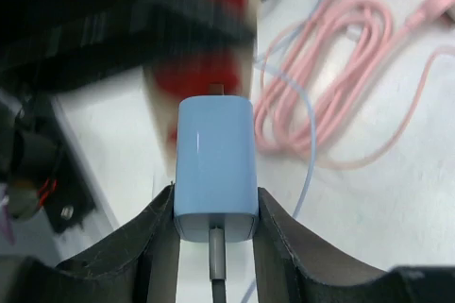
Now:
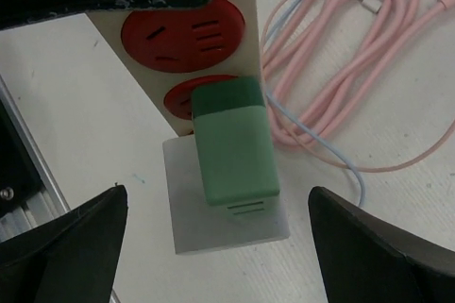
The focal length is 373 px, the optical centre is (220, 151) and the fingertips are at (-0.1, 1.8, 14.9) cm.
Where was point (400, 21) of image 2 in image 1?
[376, 43]
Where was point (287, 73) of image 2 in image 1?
[286, 94]
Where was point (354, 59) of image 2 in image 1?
[340, 78]
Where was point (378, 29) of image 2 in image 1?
[358, 52]
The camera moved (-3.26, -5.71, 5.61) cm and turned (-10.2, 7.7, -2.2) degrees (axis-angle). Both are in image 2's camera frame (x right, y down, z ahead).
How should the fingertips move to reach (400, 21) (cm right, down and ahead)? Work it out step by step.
Same point in image 1: (376, 43)
Lens distortion: small
Corrected for the turn = (376, 43) rotated by (10.2, -7.7, 2.2) degrees = (333, -21)
Disparity in x = 333 - 400 = -67 px
Pixels from centre = 333 - 220 = 113 px
Depth = (focal length * move right - pixels from centre * move ahead) / disparity = (373 * (-3.26) - 113 * 5.61) / (-67) = (-1215.98 - 633.93) / (-67) = -1849.91 / (-67) = 27.6 cm
Right of the camera: about 13.5 cm
Down from the camera: about -9.8 cm
From the fingertips = (right, down, depth) - fingertips = (13.5, -9.8, 27.6) - (-0.1, 1.8, 14.9) = (13.6, -11.6, 12.7) cm
Would the fingertips close on that exact spot? no
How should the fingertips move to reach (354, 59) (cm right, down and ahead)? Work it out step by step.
Same point in image 1: (340, 78)
Lens distortion: small
Corrected for the turn = (340, 78) rotated by (10.2, -7.7, 2.2) degrees = (295, 14)
Disparity in x = 295 - 354 = -59 px
Pixels from centre = 295 - 220 = 75 px
Depth = (focal length * move right - pixels from centre * move ahead) / disparity = (373 * (-3.26) - 75 * 5.61) / (-59) = (-1215.98 - 420.75) / (-59) = -1636.73 / (-59) = 27.7 cm
Right of the camera = (x - centre x) * depth / focal length = (354 - 220) * 27.7 / 373 = 10.0 cm
Down from the camera = (y - centre y) * depth / focal length = (59 - 151) * 27.7 / 373 = -6.8 cm
From the fingertips = (right, down, depth) - fingertips = (10.0, -6.8, 27.7) - (-0.1, 1.8, 14.9) = (10.1, -8.6, 12.8) cm
Would the fingertips close on that exact spot? no
